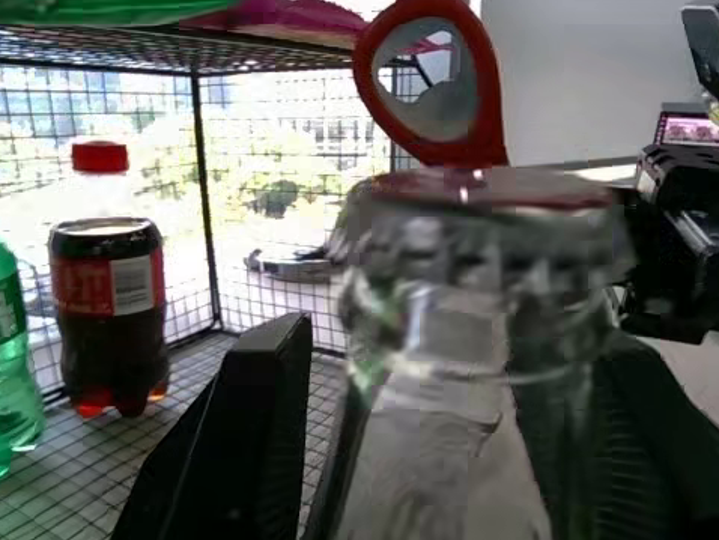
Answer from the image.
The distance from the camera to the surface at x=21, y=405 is 30.5 centimetres.
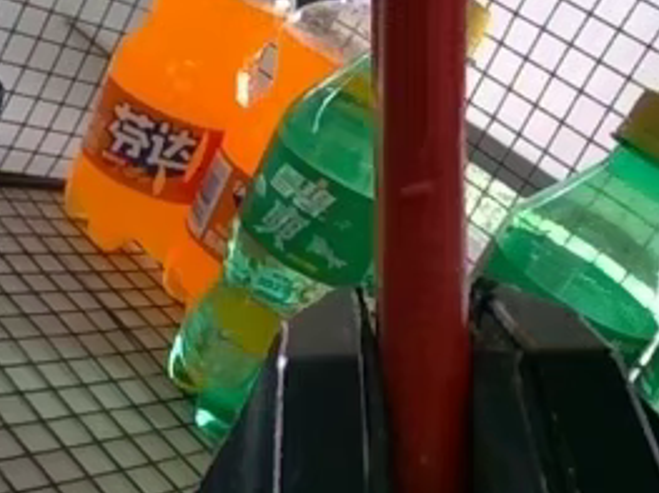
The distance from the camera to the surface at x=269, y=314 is 29.2 centimetres.
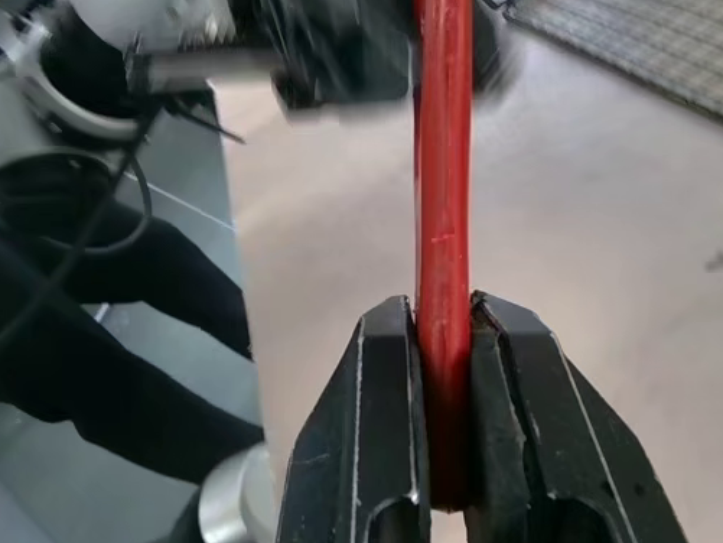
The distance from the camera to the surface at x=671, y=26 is 25.3 centimetres.
